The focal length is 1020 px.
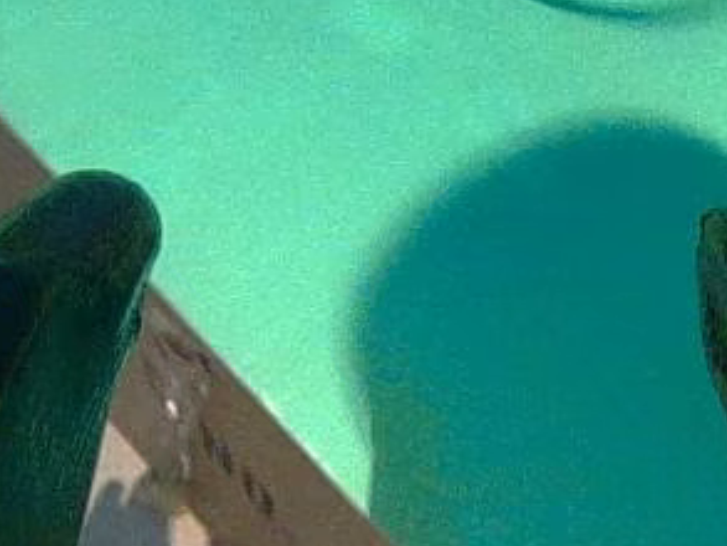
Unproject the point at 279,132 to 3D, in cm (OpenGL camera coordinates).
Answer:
(-2.1, 3.5, -25.2)

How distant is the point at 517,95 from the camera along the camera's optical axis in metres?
0.263

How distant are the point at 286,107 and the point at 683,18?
0.118m

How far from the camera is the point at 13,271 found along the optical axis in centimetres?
7.7

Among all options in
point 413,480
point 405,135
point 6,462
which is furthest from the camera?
point 405,135

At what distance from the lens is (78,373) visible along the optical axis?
82 mm

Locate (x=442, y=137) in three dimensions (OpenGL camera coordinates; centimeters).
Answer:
(2.0, 3.4, -25.5)

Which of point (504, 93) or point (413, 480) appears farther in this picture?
point (504, 93)

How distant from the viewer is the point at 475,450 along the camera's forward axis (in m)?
0.218

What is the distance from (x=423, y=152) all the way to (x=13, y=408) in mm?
193

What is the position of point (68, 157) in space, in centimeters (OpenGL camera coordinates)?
(-7.2, 2.8, -24.4)

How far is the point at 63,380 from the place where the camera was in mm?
77

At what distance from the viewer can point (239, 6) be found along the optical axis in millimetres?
270

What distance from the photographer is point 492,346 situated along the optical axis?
0.754 feet

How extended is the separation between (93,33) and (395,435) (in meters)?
0.133

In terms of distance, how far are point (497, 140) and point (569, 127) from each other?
0.020 m

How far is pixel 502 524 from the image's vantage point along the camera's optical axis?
211 mm

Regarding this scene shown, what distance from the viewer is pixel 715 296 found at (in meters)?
0.101

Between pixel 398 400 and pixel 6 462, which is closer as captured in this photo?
pixel 6 462

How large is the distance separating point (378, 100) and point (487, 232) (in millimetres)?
46

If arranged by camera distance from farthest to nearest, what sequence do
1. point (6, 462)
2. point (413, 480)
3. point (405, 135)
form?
point (405, 135)
point (413, 480)
point (6, 462)

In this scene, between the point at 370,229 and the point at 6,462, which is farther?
the point at 370,229

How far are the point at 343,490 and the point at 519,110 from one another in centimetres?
10.9
